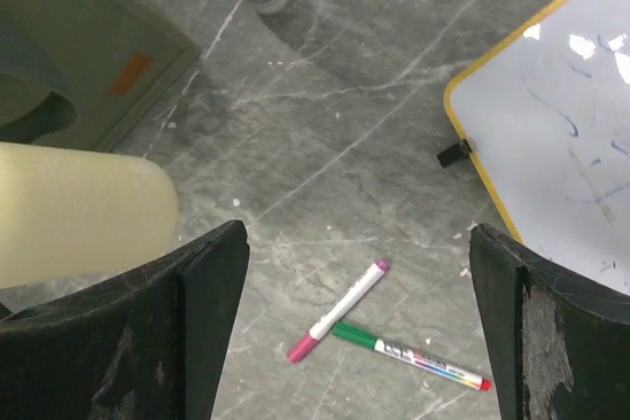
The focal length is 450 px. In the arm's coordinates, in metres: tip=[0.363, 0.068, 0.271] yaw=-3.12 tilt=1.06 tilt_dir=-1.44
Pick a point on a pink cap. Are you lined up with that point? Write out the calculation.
Pink cap: pixel (306, 342)
Going straight down, the gripper lands at: (426, 243)
Gap right in the picture ≈ -0.106 m
Gap up in the picture ≈ -0.088 m
Picture right, in the arm's axes = (cos(yaw), sin(yaw)) = (cos(-3.12), sin(-3.12)) = (-1.000, -0.022)
Picture up, in the arm's axes = (-sin(yaw), cos(yaw)) = (0.022, -1.000)
Move = gap right · picture right + gap up · picture up = -0.106 · (-1.000, -0.022) + (-0.088) · (0.022, -1.000) = (0.104, 0.090) m
New position = tip + move = (0.363, 0.068) + (0.104, 0.090) = (0.467, 0.158) m
Distance to move = √(0.104² + 0.090²) = 0.138 m
Lined up (within 0.02 m)? 0.138 ≥ 0.02, so no
